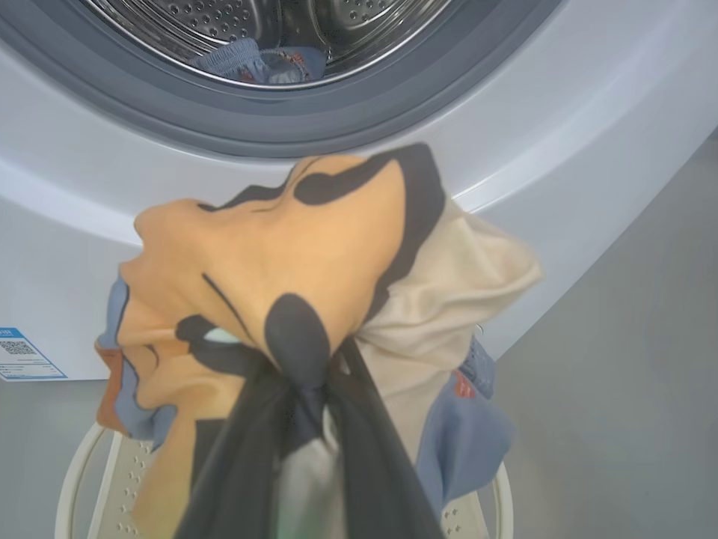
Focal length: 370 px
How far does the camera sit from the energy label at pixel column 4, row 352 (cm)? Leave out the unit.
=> 29.2
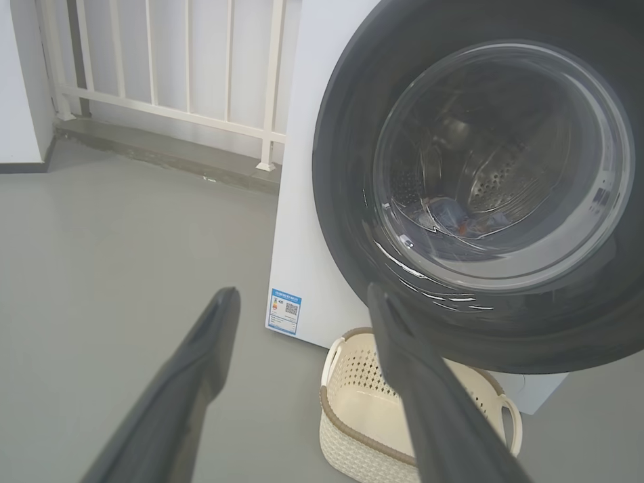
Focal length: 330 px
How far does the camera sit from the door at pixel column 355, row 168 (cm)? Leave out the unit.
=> 49.2
